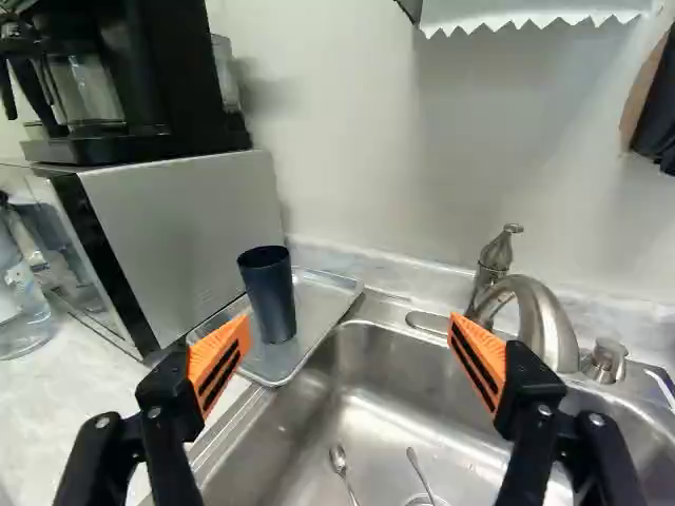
- In this picture, how far from the camera is the small pump?
- 378mm
- In this picture, how far from the camera is the faucet?
- 242mm
- In this picture, how far from the camera is the tray?
- 562mm
- In this picture, how far from the camera is the black coffee maker?
- 361mm
- In this picture, how far from the camera is the cup?
- 417mm
- In this picture, how far from the camera is the microwave?
- 413mm
